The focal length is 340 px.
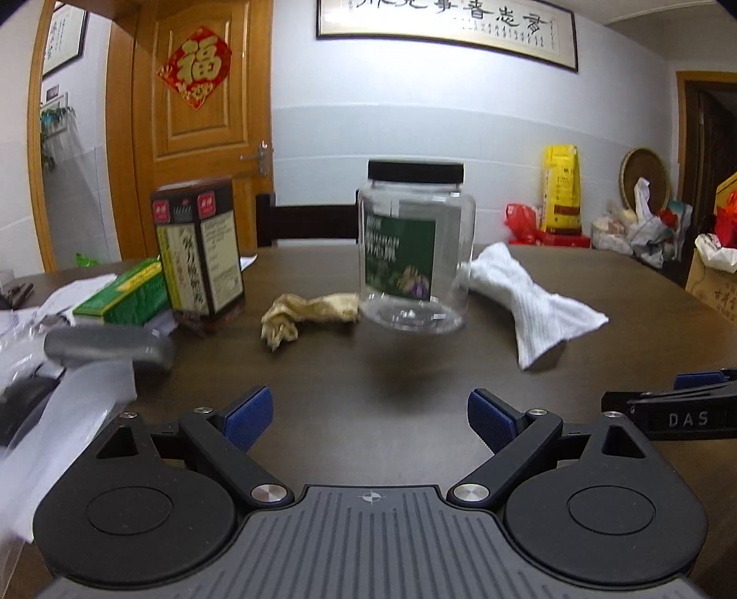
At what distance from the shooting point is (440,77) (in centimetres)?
154.7

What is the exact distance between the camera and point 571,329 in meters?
0.320

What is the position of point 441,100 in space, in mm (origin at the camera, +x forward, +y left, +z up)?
(1607, -384, 1145)

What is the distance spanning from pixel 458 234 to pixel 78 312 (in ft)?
1.263

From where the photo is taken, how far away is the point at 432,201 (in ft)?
0.917

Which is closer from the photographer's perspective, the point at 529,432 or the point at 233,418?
the point at 529,432

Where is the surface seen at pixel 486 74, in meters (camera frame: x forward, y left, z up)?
(1.540, -0.655, 1.334)

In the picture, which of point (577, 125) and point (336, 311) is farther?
point (577, 125)

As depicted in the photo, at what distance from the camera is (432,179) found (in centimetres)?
27.4

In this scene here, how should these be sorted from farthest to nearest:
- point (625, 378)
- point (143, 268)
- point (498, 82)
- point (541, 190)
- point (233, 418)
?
point (541, 190) > point (498, 82) > point (143, 268) > point (625, 378) > point (233, 418)

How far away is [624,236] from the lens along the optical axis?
1.803 m

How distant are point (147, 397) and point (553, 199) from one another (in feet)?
6.615

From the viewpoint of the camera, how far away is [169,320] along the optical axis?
1.139ft

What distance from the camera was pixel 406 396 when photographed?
25.0 cm

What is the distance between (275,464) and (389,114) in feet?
6.051

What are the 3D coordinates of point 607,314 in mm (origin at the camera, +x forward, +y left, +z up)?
(365, -303, -5)

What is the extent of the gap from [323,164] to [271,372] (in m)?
1.682

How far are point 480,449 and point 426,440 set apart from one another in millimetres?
36

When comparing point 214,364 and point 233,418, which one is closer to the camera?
point 233,418

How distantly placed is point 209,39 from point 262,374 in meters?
1.902

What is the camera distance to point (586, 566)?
3.6 cm

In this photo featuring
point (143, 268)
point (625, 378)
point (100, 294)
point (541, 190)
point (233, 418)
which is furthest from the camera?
point (541, 190)

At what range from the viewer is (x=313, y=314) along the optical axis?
0.337 meters
